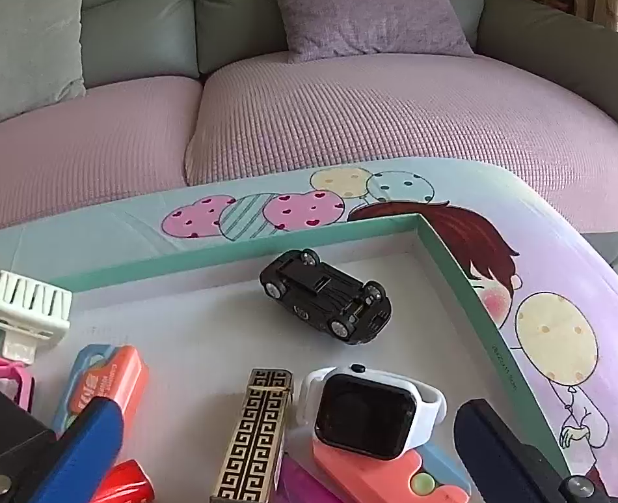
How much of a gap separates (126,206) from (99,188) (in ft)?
0.310

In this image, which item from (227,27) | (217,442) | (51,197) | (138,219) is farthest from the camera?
(227,27)

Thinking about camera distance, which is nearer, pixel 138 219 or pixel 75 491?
pixel 75 491

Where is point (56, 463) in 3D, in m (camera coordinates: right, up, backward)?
(-0.055, -0.046, -0.066)

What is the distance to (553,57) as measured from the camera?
2.268 ft

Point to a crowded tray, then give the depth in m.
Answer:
[457, 273], 0.215 m

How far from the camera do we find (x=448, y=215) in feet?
0.966

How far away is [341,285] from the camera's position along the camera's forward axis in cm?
21.3

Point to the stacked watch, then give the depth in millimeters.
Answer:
(369, 414), 140 millimeters

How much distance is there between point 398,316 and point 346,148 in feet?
0.826

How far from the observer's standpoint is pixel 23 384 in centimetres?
17.5

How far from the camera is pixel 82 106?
1.990 feet

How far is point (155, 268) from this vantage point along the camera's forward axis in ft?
0.762

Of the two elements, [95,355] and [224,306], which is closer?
[95,355]

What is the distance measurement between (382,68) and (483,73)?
0.650 ft

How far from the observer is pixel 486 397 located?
0.591 feet

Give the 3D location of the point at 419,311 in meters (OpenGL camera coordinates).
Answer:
(0.065, -0.034, -0.226)

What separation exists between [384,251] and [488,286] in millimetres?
71

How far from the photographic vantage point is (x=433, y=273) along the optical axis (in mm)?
237
